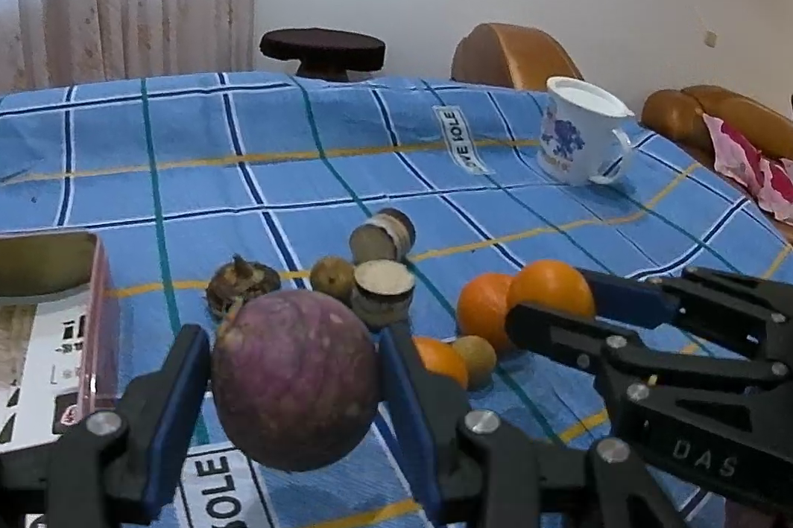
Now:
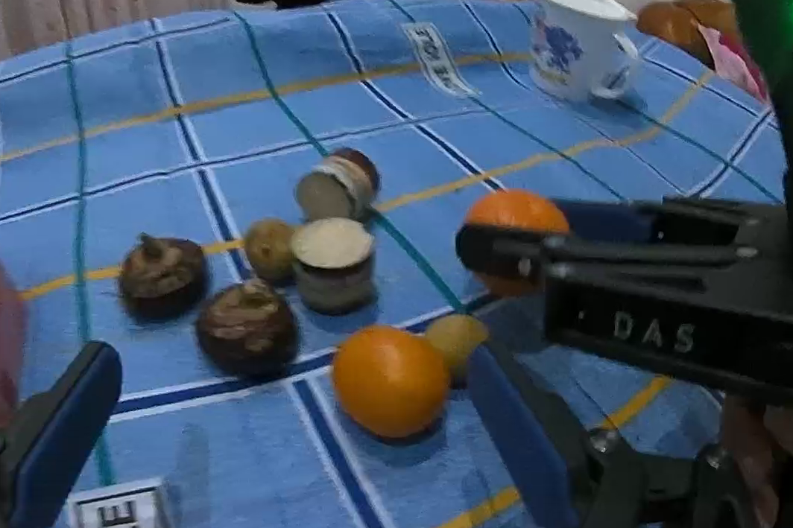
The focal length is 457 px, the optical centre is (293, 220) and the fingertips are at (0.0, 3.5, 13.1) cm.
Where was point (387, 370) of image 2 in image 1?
[431, 364]
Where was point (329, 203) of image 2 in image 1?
[376, 249]
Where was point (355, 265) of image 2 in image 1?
[403, 294]
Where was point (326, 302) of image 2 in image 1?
[376, 321]
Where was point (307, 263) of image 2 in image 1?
[367, 289]
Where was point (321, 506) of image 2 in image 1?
[375, 463]
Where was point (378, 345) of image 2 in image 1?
[421, 349]
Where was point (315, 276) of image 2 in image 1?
[371, 301]
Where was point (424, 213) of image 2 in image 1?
[445, 266]
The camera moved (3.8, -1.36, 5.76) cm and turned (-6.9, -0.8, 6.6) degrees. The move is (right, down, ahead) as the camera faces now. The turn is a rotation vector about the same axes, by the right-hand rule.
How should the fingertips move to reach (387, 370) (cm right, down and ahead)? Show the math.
Same point in image 1: (431, 364)
Lens distortion: small
Corrected for the turn = (431, 364) rotated by (6.9, 0.8, -6.6) degrees = (446, 289)
Shift in y = 289 - 370 = -81 px
Pixels from centre = 289 - 220 = 69 px
Depth = (focal length · move down - pixels from centre · move ahead) / shift = (457 · (-1.36) - 69 · 5.76) / (-81) = (-621.52 - 397.44) / (-81) = -1018.96 / (-81) = 12.6 cm
Right of the camera ≈ 2.8 cm
Down from the camera ≈ 4.4 cm
Offset = (right, down, depth) - fingertips = (2.8, 4.4, 12.6) - (0.0, 3.5, 13.1) = (2.8, 0.9, -0.5) cm
If I closed now, would that point be between the fingertips? maybe
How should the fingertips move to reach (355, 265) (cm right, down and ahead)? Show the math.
Same point in image 1: (403, 294)
Lens distortion: small
Corrected for the turn = (403, 294) rotated by (6.9, 0.8, -6.6) degrees = (413, 225)
Shift in x = 413 - 355 = 58 px
Pixels from centre = 413 - 293 = 120 px
Depth = (focal length · move right - pixels from centre · move ahead) / shift = (457 · 3.8 - 120 · 5.76) / 58 = (1736.6 - 691.2) / 58 = 1045.4 / 58 = 18.0 cm
Right of the camera = (x - centre x) · depth / focal length = (355 - 293) · 18.0 / 457 = 2.4 cm
Down from the camera = (y - centre y) · depth / focal length = (265 - 220) · 18.0 / 457 = 1.8 cm
Offset = (right, down, depth) - fingertips = (2.4, 1.8, 18.0) - (0.0, 3.5, 13.1) = (2.4, -1.7, 4.9) cm
If I closed now, would that point be between the fingertips? no
